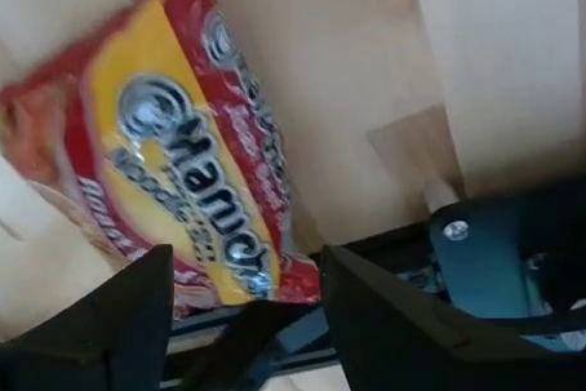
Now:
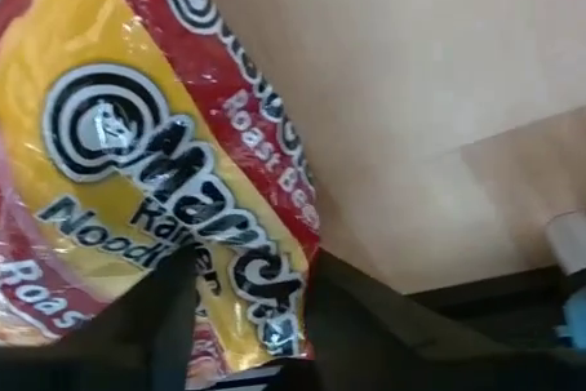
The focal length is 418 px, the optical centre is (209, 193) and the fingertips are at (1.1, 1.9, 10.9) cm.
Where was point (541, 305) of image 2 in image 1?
[416, 242]
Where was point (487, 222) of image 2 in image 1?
[387, 187]
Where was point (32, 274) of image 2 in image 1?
[98, 191]
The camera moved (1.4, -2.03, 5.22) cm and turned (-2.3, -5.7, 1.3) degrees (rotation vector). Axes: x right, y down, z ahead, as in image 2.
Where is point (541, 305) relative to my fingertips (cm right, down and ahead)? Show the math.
In image 1: (416, 242)
Lens distortion: small
With the camera's turn undone = (416, 242) rotated by (2.3, 5.7, -1.3) degrees = (471, 222)
Disparity in y = 222 − 305 = -83 px
Pixels from centre = 222 − 193 = 29 px
Depth = (focal length × move down − pixels from centre × move ahead) ÷ disparity = (418 × (-2.03) − 29 × 5.22) ÷ (-83) = (-848.54 − 151.38) ÷ (-83) = -999.92 ÷ (-83) = 12.0 cm
Right of the camera ≈ 9.7 cm
Down from the camera ≈ 3.3 cm
From the fingertips = (right, down, depth) − fingertips = (9.7, 3.3, 12.0) − (1.1, 1.9, 10.9) = (8.6, 1.4, 1.1) cm
Between the fingers? no
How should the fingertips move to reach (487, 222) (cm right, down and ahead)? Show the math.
In image 1: (387, 187)
Lens distortion: small
With the camera's turn undone = (387, 187) rotated by (2.3, 5.7, -1.3) degrees = (438, 165)
Disparity in y = 165 − 222 = -57 px
Pixels from centre = 165 − 193 = -28 px
Depth = (focal length × move down − pixels from centre × move ahead) ÷ disparity = (418 × (-2.03) − (-28) × 5.22) ÷ (-57) = (-848.54 − (-146.16)) ÷ (-57) = -702.38 ÷ (-57) = 12.3 cm
Right of the camera = (x − centre x) × depth ÷ focal length = (487 − 209) × 12.3 ÷ 418 = 8.2 cm
Down from the camera = (y − centre y) × depth ÷ focal length = (222 − 193) × 12.3 ÷ 418 = 0.9 cm
From the fingertips = (right, down, depth) − fingertips = (8.2, 0.9, 12.3) − (1.1, 1.9, 10.9) = (7.1, -1.0, 1.4) cm
Between the fingers? no
